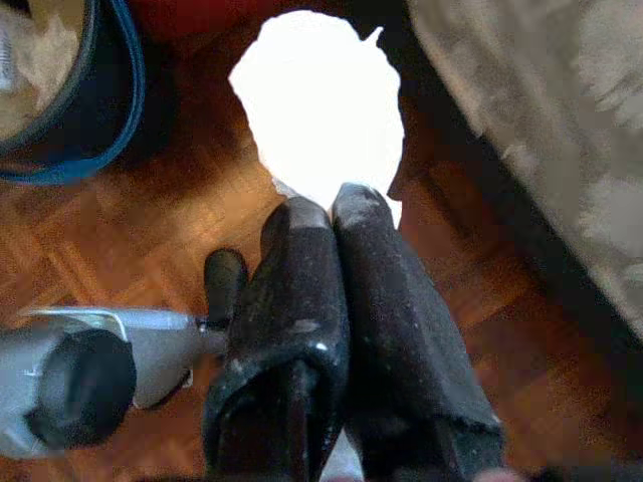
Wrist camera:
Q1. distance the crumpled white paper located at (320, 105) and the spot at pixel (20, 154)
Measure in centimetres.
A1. 40.1

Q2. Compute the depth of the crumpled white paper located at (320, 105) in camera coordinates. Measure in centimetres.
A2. 10.1

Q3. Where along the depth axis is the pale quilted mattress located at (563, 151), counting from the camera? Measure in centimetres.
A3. 38.3

